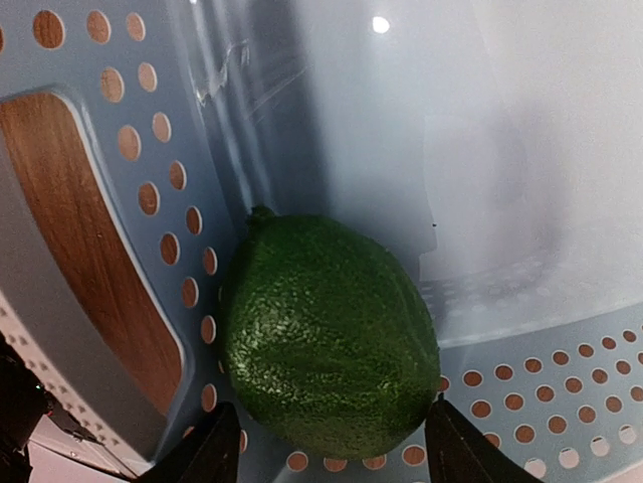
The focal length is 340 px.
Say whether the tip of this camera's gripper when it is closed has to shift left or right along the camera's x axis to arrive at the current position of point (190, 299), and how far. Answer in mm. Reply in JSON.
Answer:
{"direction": "left", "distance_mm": 40}

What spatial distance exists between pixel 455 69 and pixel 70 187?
0.107 metres

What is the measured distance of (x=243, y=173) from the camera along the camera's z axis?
11.1cm

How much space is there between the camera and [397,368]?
8.2 centimetres

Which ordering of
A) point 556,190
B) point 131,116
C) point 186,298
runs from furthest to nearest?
point 556,190
point 186,298
point 131,116

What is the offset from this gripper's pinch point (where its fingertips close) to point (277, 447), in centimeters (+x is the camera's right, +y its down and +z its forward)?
(-2.0, 2.3, 1.8)

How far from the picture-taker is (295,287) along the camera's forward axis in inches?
3.29

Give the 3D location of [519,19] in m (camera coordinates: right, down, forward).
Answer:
(0.062, -0.070, 0.081)

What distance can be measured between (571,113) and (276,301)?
11.6 centimetres

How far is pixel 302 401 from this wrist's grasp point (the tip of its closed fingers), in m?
0.019

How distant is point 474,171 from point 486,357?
0.083 m

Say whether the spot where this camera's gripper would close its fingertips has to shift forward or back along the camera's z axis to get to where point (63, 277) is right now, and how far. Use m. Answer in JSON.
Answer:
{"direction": "back", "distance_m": 0.042}

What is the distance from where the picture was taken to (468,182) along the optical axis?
0.359 ft

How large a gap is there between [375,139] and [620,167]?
10.4cm

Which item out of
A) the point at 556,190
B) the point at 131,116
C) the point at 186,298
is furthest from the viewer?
the point at 556,190

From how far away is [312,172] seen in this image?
11.1cm

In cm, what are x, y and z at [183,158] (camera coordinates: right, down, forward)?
(-4.0, -2.3, 8.9)

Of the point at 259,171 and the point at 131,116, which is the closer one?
the point at 131,116

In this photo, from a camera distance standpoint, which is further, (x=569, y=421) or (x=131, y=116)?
(x=569, y=421)

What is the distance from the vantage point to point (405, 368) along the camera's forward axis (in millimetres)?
83

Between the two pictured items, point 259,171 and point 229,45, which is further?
point 259,171

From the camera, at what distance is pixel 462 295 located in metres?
0.132

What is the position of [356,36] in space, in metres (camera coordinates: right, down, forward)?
(0.009, -0.060, 0.089)

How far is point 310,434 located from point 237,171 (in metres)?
0.084

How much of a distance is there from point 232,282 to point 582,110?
0.132 metres

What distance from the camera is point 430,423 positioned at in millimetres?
87

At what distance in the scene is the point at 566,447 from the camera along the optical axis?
0.295 ft
